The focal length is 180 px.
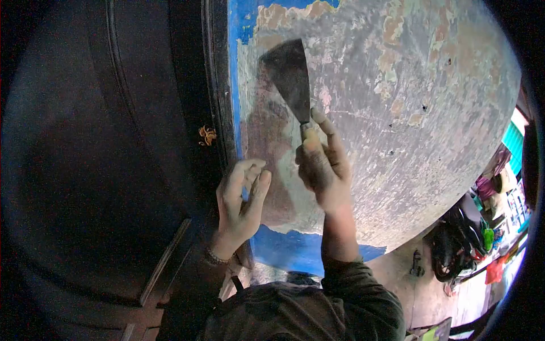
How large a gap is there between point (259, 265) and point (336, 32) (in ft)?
4.549

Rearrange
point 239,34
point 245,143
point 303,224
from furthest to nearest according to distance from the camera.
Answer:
point 303,224 > point 245,143 > point 239,34

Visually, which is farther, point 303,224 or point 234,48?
point 303,224

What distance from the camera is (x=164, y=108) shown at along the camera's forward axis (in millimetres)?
250

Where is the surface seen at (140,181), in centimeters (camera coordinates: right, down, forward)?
(-26.2, 3.5, 28.8)

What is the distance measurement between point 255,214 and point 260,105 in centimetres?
18.2

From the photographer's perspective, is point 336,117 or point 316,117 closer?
point 316,117

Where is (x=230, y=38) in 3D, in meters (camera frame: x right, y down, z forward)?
(-0.056, -0.184, 0.201)

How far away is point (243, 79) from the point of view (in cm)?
26.3

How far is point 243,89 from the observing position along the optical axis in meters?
0.277

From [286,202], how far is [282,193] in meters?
0.043

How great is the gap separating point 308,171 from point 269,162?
0.168 metres

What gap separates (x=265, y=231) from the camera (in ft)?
2.199

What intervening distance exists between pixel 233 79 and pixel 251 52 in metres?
0.052

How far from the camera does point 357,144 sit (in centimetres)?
28.0

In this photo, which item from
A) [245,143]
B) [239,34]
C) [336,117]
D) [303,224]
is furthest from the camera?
[303,224]

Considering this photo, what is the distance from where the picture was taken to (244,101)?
295mm

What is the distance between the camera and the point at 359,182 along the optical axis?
1.115 feet

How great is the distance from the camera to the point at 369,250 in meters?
0.542

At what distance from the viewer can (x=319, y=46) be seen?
19.2cm

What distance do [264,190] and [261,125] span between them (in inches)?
5.80

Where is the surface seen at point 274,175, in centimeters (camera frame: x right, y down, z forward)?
(1.5, 2.5, 41.0)
